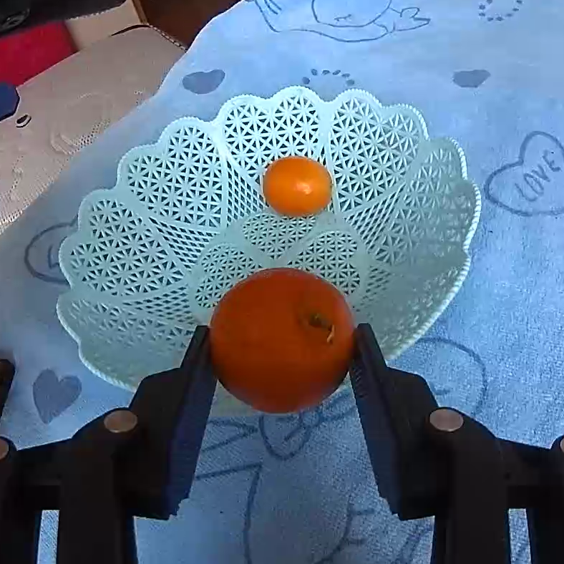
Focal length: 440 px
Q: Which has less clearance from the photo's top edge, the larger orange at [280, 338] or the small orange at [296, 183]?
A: The small orange.
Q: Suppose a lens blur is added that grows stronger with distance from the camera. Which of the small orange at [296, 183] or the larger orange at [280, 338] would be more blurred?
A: The small orange.
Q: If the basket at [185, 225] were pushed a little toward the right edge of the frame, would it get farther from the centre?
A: No.
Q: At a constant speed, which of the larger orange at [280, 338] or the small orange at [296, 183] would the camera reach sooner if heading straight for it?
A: The larger orange.
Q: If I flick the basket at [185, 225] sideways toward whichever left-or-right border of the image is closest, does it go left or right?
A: Left.
